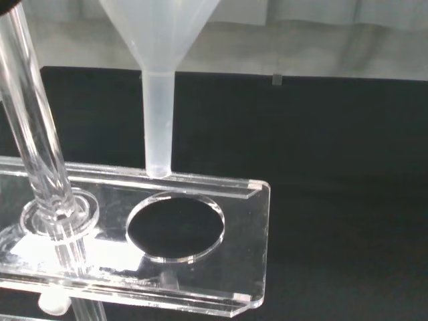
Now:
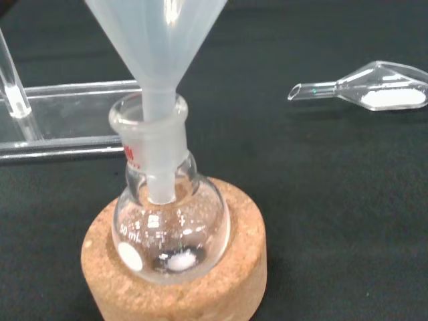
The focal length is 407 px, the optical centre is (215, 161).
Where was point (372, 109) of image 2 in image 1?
out of view
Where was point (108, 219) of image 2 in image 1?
out of view
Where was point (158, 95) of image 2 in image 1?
moved
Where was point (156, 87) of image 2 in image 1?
moved
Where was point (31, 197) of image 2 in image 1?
out of view
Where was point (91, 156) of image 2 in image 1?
out of view
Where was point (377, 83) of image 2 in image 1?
out of view
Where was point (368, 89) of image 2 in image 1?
out of view
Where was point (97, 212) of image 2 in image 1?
out of view
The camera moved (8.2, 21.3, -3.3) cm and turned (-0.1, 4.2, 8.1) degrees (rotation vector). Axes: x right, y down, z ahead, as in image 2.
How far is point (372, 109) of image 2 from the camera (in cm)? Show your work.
Same point in image 1: out of view, so can't triangulate
Depth: about 30.1 cm
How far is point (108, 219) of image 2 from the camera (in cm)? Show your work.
Same point in image 1: out of view, so can't triangulate
Depth: about 18.5 cm
